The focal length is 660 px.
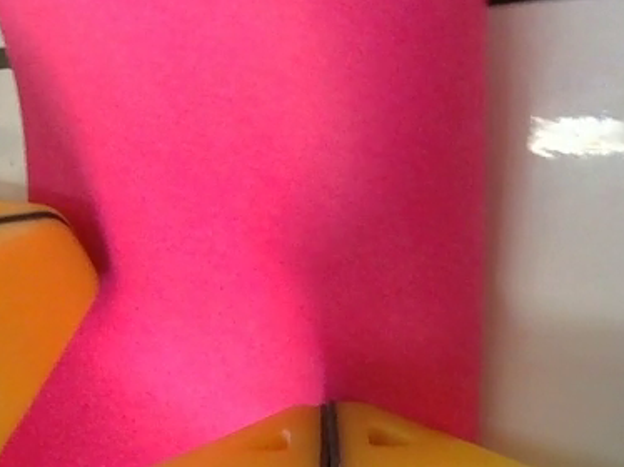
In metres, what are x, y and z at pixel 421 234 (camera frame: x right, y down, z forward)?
(0.013, 0.000, 0.079)

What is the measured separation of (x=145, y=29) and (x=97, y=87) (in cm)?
1.5

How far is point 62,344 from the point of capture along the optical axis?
4.35 inches

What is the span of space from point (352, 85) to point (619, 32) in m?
0.029

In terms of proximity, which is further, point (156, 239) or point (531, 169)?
point (156, 239)

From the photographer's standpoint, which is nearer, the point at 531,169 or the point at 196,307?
the point at 531,169

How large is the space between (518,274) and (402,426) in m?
0.023

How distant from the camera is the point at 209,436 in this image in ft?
0.367

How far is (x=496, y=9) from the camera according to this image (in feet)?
0.230

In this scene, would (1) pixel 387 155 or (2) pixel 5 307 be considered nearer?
(1) pixel 387 155

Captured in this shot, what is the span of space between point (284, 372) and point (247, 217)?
0.078 ft

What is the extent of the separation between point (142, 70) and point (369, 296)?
0.048m

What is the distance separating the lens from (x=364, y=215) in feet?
0.270

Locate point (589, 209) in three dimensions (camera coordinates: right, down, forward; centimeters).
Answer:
(3.0, -0.3, 7.0)

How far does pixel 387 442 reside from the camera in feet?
0.265

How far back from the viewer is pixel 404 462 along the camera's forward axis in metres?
0.073

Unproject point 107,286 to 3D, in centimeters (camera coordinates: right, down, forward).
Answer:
(-3.6, 0.9, 11.7)

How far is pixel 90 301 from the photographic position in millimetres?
116

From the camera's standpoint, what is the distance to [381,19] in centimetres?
7.4

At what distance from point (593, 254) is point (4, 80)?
10.7 cm

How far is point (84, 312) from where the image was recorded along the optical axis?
115 millimetres
